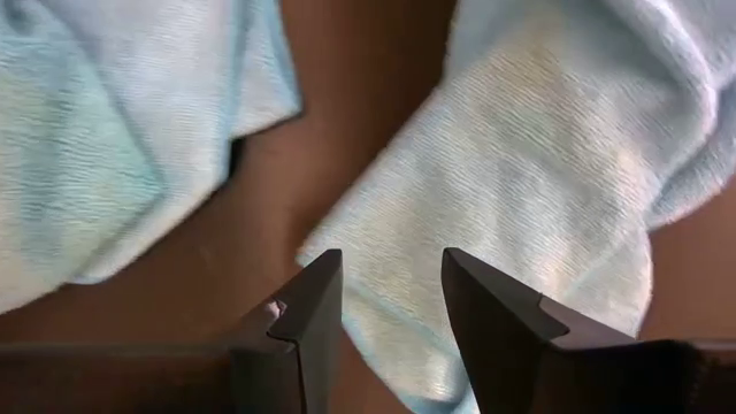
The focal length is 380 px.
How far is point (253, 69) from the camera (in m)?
0.169
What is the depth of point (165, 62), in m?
0.166
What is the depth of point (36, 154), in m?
0.152
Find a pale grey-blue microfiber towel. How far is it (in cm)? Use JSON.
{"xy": [564, 147], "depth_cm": 14.4}
